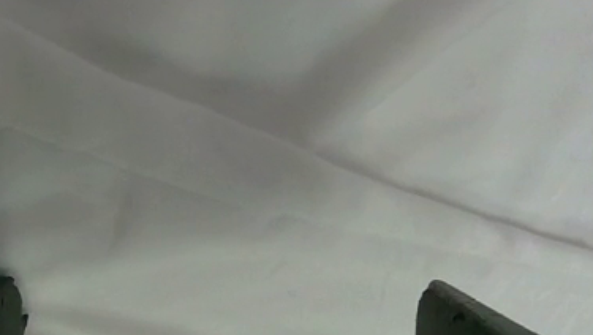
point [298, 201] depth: 17.6 cm
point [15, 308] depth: 13.9 cm
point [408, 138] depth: 18.7 cm
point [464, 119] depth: 19.6 cm
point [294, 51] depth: 15.6 cm
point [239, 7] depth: 14.4 cm
